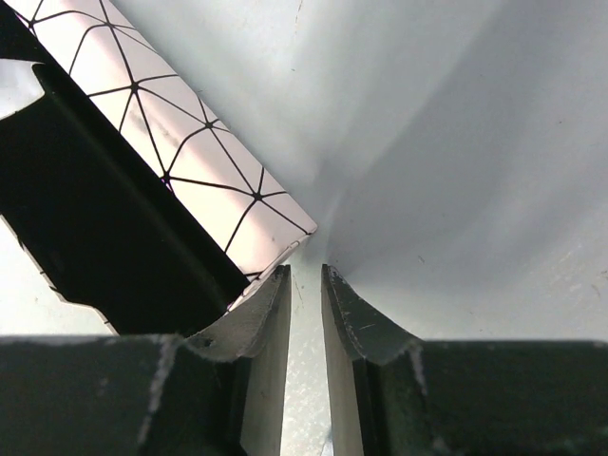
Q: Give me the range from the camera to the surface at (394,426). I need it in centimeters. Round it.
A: approximately 4 centimeters
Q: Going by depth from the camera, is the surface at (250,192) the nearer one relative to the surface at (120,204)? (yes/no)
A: yes
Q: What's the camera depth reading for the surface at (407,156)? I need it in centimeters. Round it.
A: approximately 13 centimeters
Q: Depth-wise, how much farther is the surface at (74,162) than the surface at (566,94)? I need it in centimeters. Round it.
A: approximately 6 centimeters
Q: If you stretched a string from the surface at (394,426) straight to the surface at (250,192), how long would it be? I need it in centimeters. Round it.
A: approximately 10 centimeters
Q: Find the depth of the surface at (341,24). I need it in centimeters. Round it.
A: approximately 12 centimeters
